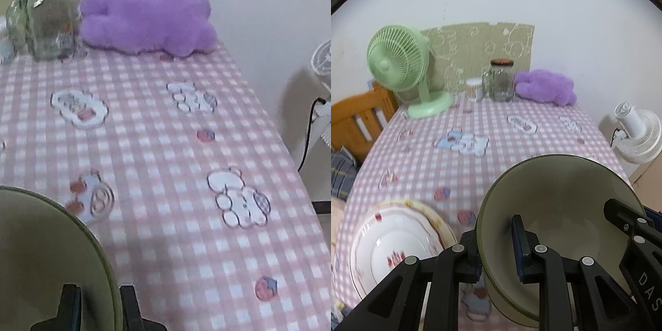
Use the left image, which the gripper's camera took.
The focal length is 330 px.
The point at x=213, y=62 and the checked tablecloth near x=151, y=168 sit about 0.279 meters from each other.
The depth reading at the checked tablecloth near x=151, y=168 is 0.358 meters.
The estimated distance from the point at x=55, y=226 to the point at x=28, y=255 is 0.023 meters.
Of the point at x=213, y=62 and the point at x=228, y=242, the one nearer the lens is the point at x=228, y=242.
